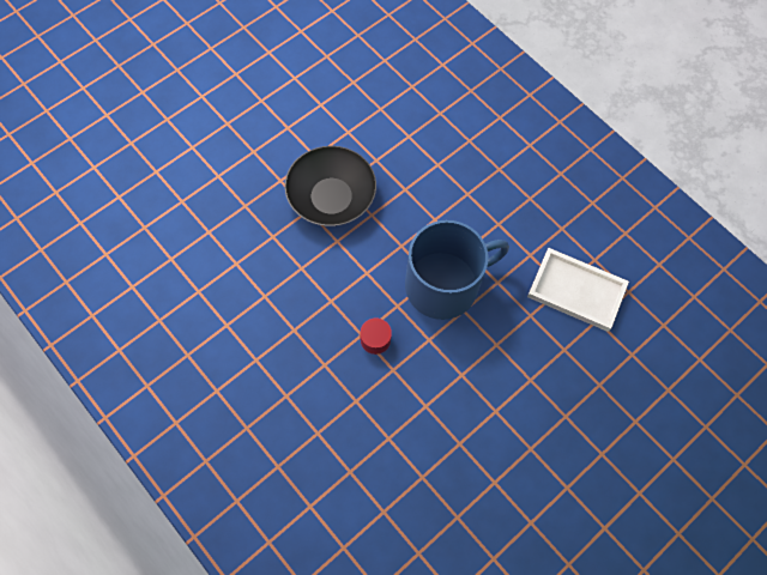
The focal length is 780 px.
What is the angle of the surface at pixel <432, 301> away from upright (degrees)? 0
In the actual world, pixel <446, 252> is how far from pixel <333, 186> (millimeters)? 170
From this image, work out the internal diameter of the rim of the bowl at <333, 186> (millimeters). 111
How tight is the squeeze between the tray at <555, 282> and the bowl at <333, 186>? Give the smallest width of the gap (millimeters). 221
